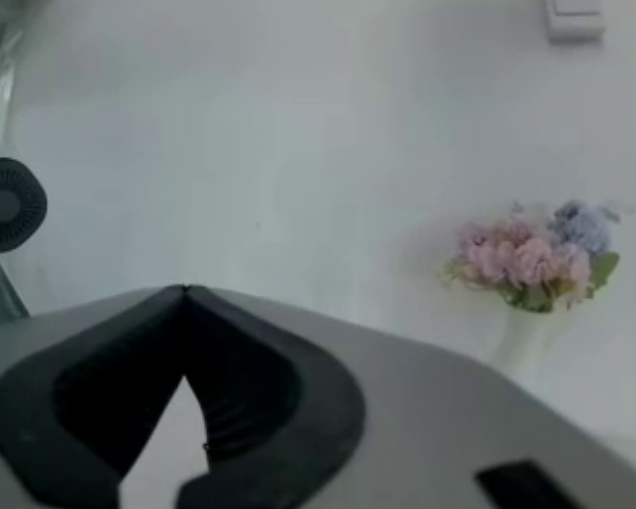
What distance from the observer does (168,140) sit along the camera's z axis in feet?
2.301

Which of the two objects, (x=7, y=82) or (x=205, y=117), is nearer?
(x=205, y=117)

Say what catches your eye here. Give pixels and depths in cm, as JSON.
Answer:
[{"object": "dryer", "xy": [5, 205], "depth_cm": 14.9}]

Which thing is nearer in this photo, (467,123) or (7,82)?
(467,123)

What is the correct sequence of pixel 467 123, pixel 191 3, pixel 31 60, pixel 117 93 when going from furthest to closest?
pixel 31 60
pixel 117 93
pixel 191 3
pixel 467 123

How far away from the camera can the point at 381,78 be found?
1.580 feet

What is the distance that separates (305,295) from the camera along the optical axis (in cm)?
60.4

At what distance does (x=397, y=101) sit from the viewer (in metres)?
0.481

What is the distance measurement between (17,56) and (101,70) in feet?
6.870

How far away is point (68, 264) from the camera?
1.041m

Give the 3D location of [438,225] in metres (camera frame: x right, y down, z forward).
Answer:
(0.181, -0.036, 0.496)

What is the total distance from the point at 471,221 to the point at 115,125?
100.6 cm

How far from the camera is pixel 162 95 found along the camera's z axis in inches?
27.20

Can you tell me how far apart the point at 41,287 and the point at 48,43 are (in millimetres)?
1530

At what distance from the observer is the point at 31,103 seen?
1.216 metres

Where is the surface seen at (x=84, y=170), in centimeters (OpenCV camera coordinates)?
(-87.1, -27.0, 92.4)

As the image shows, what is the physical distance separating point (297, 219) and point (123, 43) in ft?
2.929

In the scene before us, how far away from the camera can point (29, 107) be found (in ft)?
4.068
